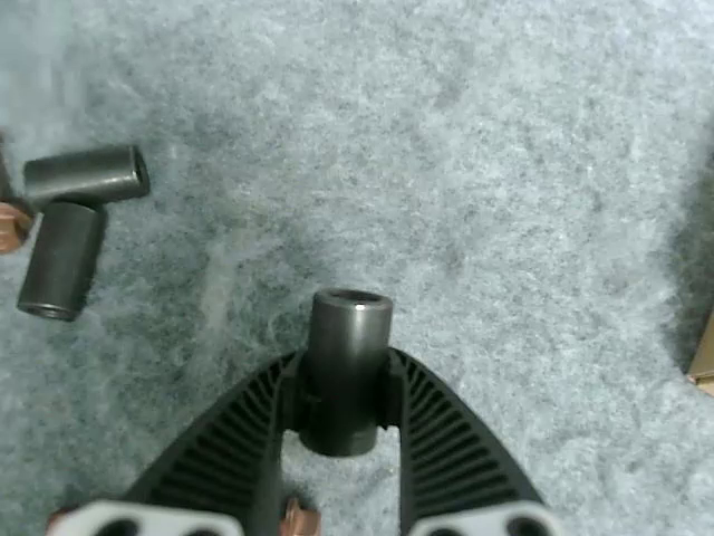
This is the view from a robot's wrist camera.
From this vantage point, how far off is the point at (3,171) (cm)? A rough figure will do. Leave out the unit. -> 17
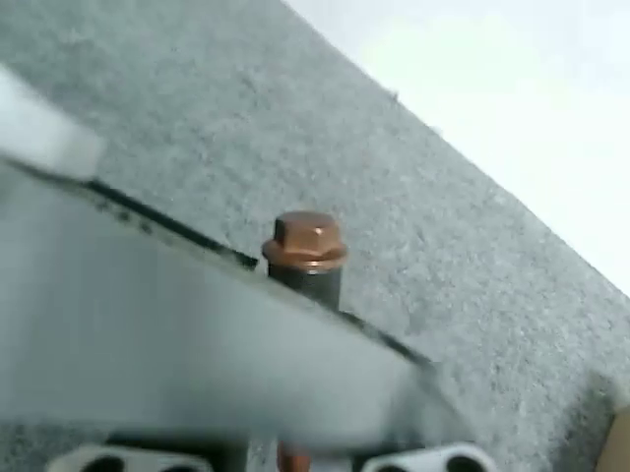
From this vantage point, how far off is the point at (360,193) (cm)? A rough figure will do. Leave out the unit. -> 34
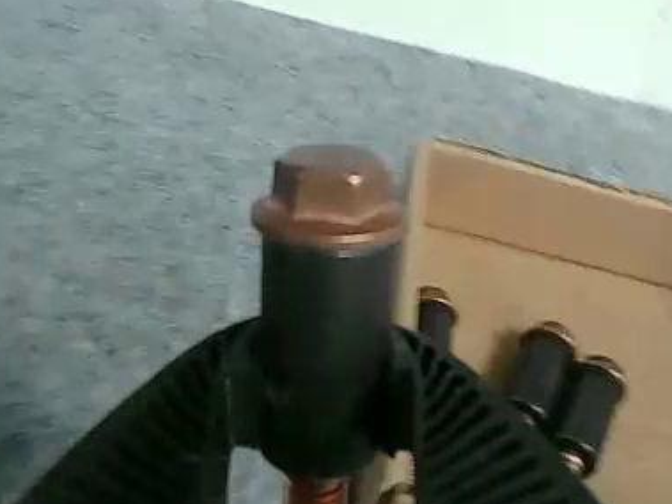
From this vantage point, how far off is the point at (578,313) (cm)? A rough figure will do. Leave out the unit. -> 33
